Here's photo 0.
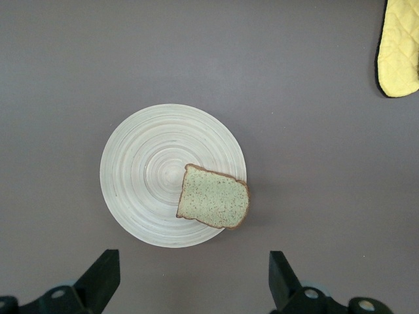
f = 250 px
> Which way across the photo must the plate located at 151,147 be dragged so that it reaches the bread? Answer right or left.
Right.
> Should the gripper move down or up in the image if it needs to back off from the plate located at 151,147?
Down.
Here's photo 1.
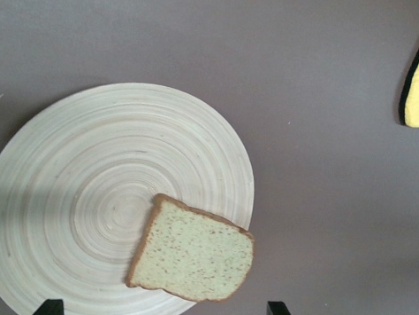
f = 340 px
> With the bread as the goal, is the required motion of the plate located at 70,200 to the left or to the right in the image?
Right.
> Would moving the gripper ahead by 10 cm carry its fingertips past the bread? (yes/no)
No.
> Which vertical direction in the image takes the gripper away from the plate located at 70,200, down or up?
Down.
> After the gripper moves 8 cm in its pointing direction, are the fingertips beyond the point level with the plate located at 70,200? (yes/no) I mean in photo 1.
No.
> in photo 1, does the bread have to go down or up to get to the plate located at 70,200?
Up.
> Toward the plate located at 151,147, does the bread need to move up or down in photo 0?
Up.
